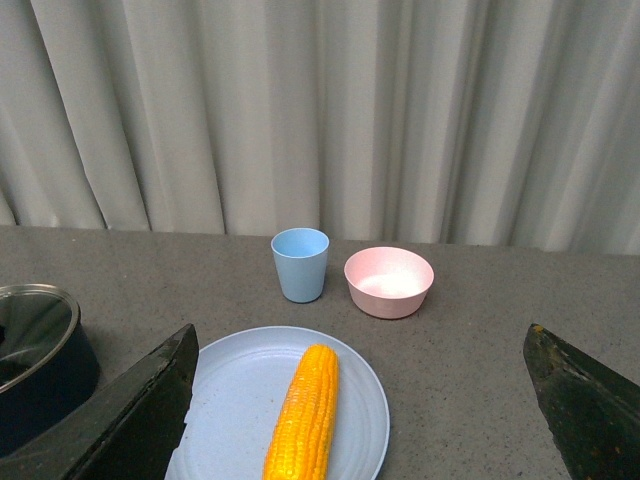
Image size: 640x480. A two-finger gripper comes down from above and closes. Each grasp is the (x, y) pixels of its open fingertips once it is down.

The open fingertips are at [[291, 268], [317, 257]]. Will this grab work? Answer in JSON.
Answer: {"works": false, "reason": "too_narrow"}

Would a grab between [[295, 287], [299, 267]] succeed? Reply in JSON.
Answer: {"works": true}

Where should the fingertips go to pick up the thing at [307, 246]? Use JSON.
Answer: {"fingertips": [[268, 260], [333, 257]]}

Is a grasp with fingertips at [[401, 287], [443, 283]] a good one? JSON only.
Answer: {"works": true}

